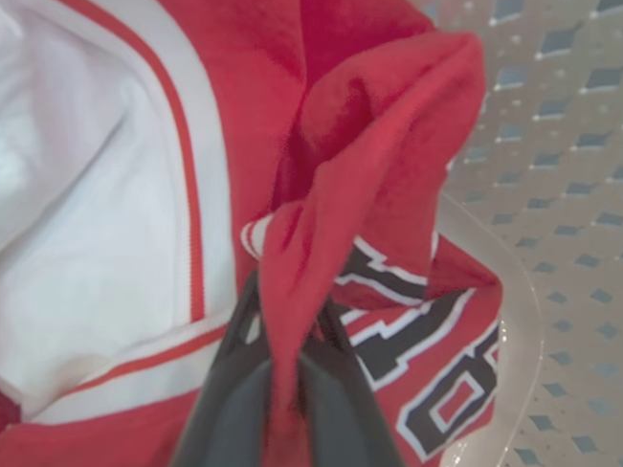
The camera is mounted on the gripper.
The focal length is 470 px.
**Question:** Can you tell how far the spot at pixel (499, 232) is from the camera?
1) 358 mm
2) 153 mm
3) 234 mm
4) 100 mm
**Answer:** 2

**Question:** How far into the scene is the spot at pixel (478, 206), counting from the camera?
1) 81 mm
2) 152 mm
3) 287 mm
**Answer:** 2

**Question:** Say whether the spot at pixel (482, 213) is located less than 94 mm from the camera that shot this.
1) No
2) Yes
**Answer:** 1

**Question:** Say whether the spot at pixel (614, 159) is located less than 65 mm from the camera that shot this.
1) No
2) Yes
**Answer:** 1

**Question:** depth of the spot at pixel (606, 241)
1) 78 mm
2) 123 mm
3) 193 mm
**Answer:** 2

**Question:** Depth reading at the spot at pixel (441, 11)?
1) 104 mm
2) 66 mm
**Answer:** 1

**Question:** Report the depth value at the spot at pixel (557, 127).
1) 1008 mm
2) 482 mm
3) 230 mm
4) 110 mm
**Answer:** 4

